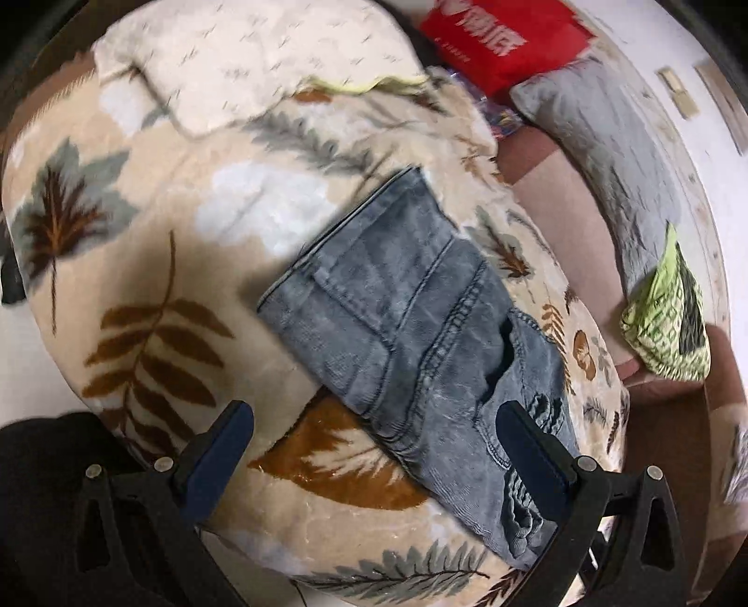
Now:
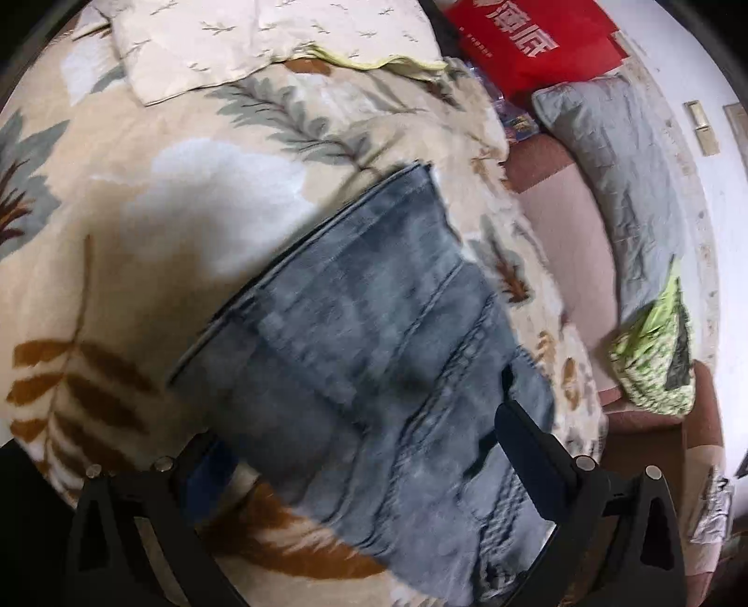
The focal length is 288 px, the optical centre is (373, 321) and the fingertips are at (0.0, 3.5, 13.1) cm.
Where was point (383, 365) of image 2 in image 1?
[401, 309]
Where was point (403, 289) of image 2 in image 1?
[410, 258]
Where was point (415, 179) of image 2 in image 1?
[409, 179]
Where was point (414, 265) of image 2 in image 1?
[416, 241]
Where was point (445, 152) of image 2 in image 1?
[432, 156]
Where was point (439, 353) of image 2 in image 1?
[444, 304]
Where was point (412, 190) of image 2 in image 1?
[407, 188]
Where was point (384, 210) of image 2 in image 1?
[389, 203]
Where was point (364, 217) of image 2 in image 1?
[374, 210]
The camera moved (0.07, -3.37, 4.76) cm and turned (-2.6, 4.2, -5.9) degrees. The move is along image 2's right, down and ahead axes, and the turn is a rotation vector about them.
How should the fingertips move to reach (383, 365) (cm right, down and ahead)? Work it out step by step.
In image 1: (401, 309)
Lens distortion: small
Corrected for the turn = (401, 309) rotated by (2.6, -4.2, 5.9) degrees = (382, 298)
Shift in y = 298 - 365 = -67 px
Pixels from centre = 298 - 321 = -23 px
Depth = (focal length * move down - pixels from centre * move ahead) / shift = (288 * (-3.37) - (-23) * 4.76) / (-67) = (-970.56 - (-109.48)) / (-67) = -861.08 / (-67) = 12.9 cm
Right of the camera = (x - centre x) * depth / focal length = (383 - 373) * 12.9 / 288 = 0.4 cm
Down from the camera = (y - centre y) * depth / focal length = (365 - 321) * 12.9 / 288 = 2.0 cm
From the fingertips = (right, down, depth) - fingertips = (0.4, 2.0, 12.9) - (0.0, 3.5, 13.1) = (0.4, -1.5, -0.2) cm
Between the fingers? maybe
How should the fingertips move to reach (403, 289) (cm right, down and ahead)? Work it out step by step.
In image 1: (410, 258)
Lens distortion: small
Corrected for the turn = (410, 258) rotated by (2.6, -4.2, 5.9) degrees = (396, 248)
Shift in y = 248 - 289 = -41 px
Pixels from centre = 248 - 321 = -73 px
Depth = (focal length * move down - pixels from centre * move ahead) / shift = (288 * (-3.37) - (-73) * 4.76) / (-41) = (-970.56 - (-347.48)) / (-41) = -623.08 / (-41) = 15.2 cm
Right of the camera = (x - centre x) * depth / focal length = (403 - 373) * 15.2 / 288 = 1.6 cm
Down from the camera = (y - centre y) * depth / focal length = (289 - 321) * 15.2 / 288 = -1.7 cm
From the fingertips = (right, down, depth) - fingertips = (1.6, -1.7, 15.2) - (0.0, 3.5, 13.1) = (1.6, -5.2, 2.1) cm
Between the fingers? no
